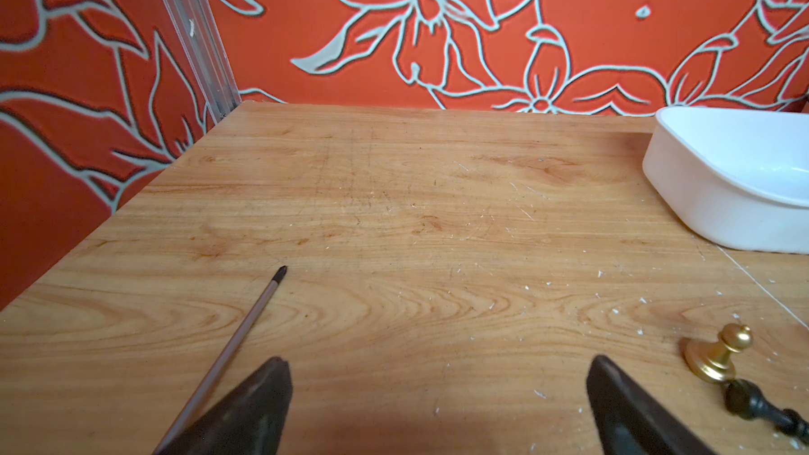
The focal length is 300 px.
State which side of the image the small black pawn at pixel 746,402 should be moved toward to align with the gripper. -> left
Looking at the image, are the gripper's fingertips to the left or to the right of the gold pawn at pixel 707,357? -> left
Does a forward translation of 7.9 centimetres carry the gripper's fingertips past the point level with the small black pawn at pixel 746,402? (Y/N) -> Y
